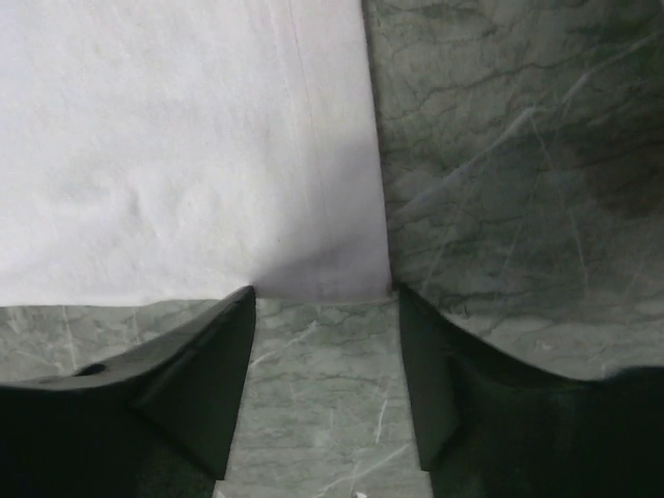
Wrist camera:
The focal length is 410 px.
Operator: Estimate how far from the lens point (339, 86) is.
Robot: approximately 118 millimeters
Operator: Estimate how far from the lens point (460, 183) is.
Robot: approximately 125 millimeters
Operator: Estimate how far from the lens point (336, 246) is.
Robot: approximately 144 millimeters
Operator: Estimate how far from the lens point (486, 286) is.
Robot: approximately 142 millimeters
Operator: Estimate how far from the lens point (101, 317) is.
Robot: approximately 184 millimeters
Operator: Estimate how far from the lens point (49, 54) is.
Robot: approximately 127 millimeters
